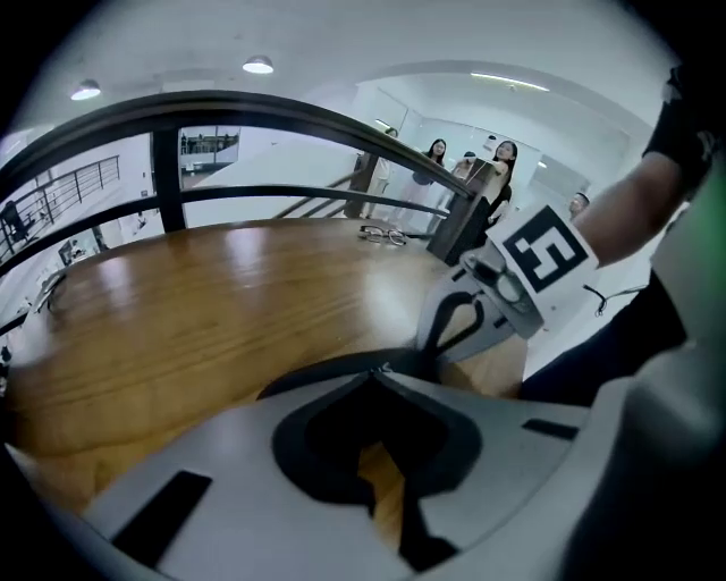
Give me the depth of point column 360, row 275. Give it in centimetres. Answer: 30.0cm
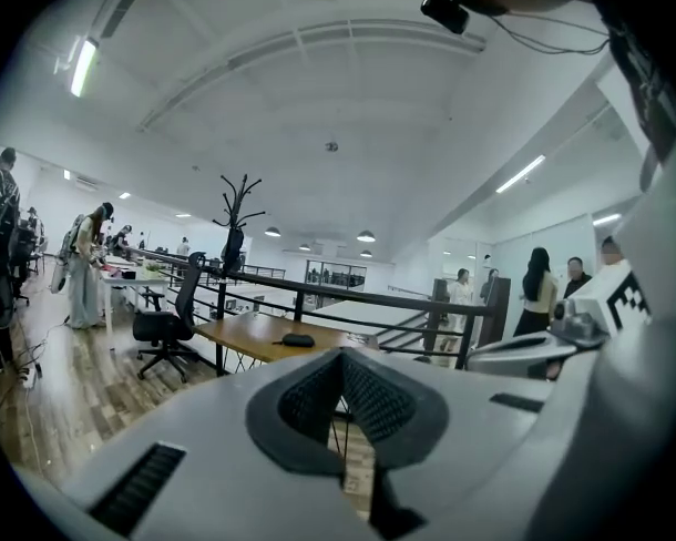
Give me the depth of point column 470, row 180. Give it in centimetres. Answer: 153.6cm
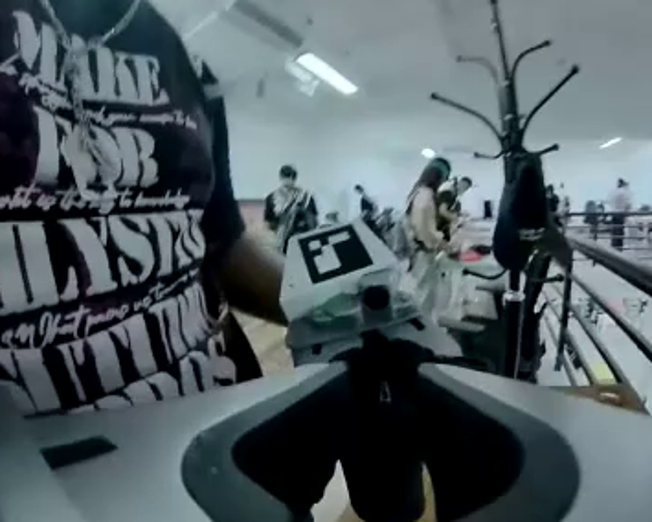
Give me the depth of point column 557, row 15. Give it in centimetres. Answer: 177.3cm
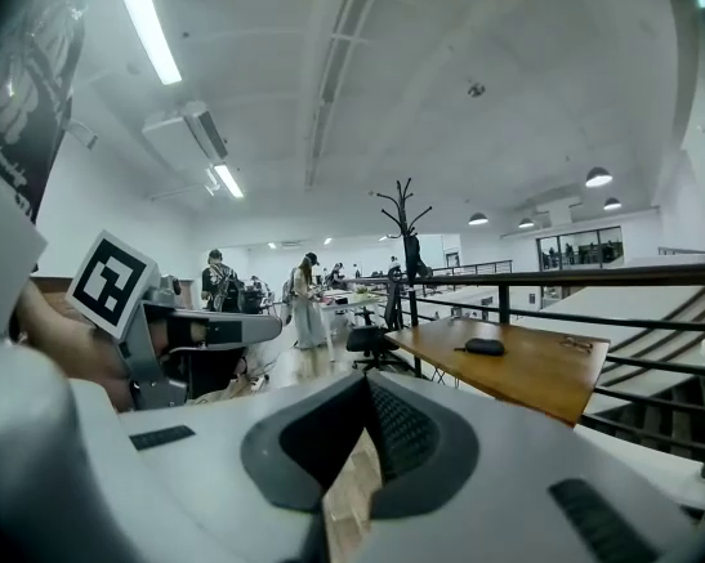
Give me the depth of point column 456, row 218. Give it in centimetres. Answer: 505.9cm
